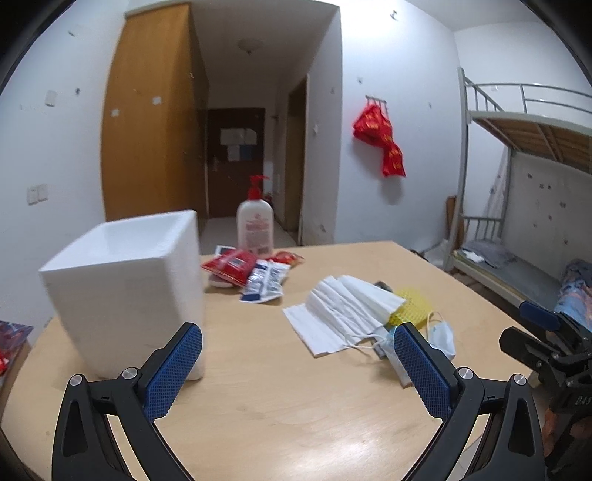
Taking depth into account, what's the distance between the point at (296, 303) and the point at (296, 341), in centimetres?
Roughly 9.4 centimetres.
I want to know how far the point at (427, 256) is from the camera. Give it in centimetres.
It's about 186.2 centimetres away.
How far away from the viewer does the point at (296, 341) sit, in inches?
The point at (296, 341) sits about 12.0 inches away.
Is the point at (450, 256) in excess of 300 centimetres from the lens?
no
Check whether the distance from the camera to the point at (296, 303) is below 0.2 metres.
no
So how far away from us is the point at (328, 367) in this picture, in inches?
Maybe 10.1 inches.
